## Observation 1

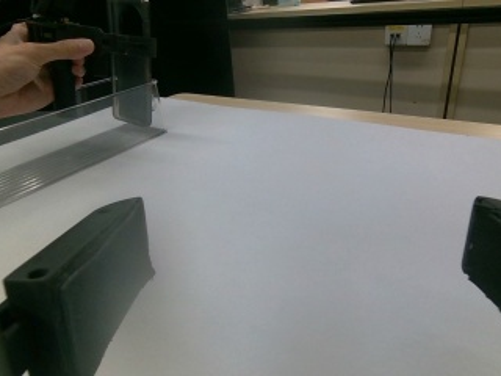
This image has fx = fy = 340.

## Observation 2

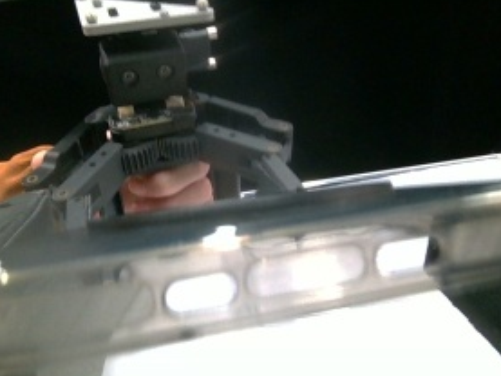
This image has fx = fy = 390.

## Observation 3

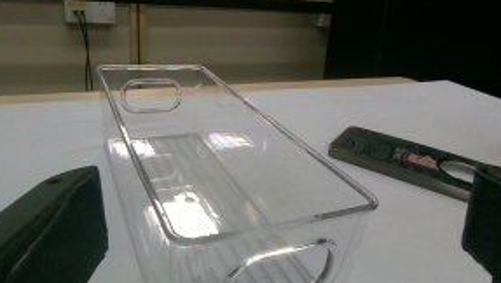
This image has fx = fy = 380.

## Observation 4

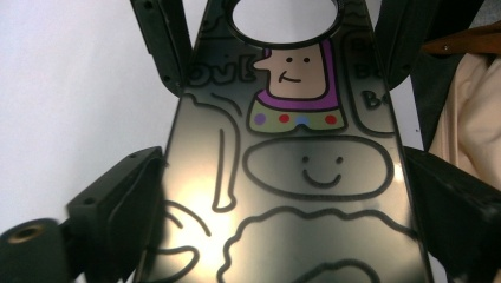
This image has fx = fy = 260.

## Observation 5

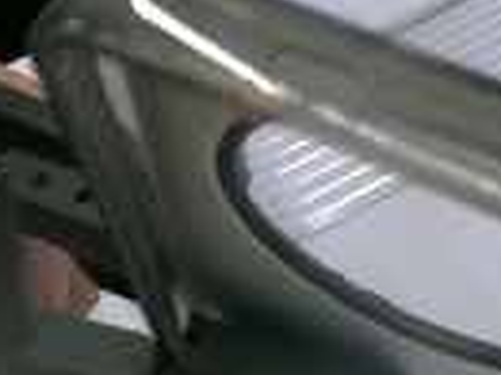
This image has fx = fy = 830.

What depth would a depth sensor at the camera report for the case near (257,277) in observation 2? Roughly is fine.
~65 millimeters
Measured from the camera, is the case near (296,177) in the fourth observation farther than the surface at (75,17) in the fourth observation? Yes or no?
no
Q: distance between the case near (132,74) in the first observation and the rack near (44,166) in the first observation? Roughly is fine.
~165 millimeters
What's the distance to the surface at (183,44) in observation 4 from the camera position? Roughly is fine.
~102 millimeters
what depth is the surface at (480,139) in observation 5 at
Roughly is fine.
~69 millimeters
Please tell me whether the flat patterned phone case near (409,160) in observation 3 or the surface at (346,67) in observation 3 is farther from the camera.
the surface at (346,67) in observation 3
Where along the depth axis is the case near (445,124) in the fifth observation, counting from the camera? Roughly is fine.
~70 millimeters
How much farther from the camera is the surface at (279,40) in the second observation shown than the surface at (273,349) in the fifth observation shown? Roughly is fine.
968 millimeters
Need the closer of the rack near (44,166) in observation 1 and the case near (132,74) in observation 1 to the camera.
the rack
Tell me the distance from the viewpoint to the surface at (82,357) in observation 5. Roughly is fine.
~151 millimeters
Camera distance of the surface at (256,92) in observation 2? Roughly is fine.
~1160 millimeters
